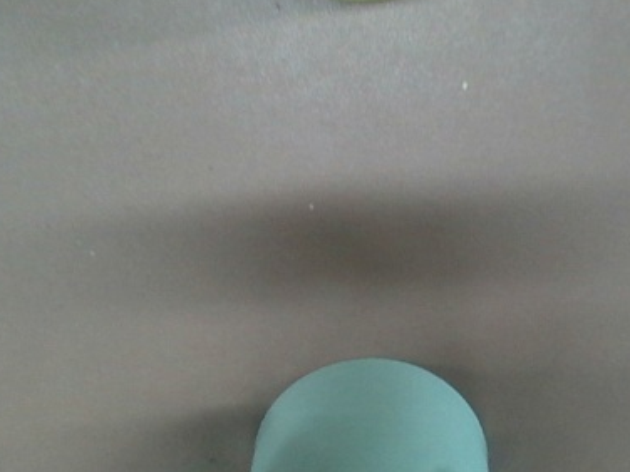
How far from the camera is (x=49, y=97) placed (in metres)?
0.20

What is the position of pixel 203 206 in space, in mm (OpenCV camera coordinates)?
(-33, -9, 199)

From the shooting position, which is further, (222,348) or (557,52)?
(222,348)

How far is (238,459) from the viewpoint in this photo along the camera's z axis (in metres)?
0.21

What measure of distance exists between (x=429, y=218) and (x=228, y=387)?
83 millimetres

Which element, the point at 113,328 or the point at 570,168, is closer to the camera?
the point at 570,168

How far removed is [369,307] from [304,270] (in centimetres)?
2.3

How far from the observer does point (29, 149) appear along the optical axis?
0.664ft

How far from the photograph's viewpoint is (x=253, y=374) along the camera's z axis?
0.674 feet

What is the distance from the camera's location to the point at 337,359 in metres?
0.20

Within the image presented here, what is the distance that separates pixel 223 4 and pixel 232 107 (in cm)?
2.9

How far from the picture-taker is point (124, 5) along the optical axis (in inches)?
7.59

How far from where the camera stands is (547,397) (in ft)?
0.64

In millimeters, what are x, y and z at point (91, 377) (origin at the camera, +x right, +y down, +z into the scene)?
(-70, 45, 212)

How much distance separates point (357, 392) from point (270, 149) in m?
0.07

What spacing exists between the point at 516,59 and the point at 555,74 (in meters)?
0.01

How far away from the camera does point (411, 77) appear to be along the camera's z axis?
186 millimetres

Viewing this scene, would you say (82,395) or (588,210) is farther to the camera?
(82,395)

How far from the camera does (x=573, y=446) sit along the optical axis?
0.645 ft

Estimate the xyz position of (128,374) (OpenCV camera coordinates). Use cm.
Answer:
(-5.9, 4.4, 21.0)

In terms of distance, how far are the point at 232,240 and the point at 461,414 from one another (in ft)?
0.28
